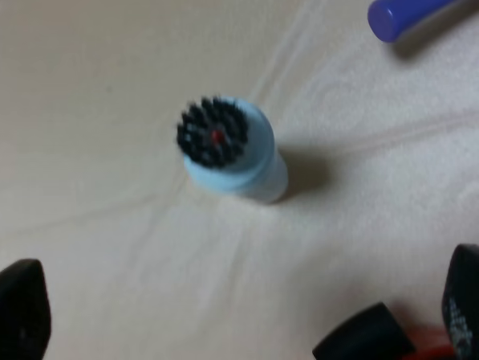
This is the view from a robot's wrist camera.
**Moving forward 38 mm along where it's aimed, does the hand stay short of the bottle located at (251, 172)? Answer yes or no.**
yes

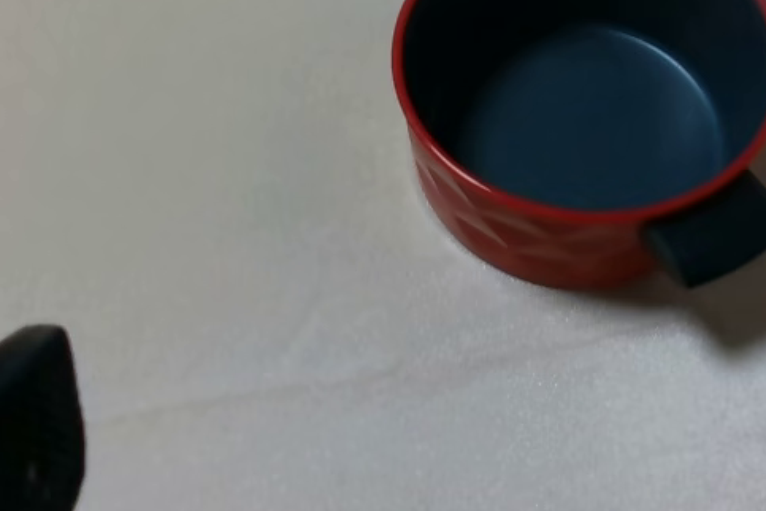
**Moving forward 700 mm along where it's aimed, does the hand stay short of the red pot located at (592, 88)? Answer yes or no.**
no

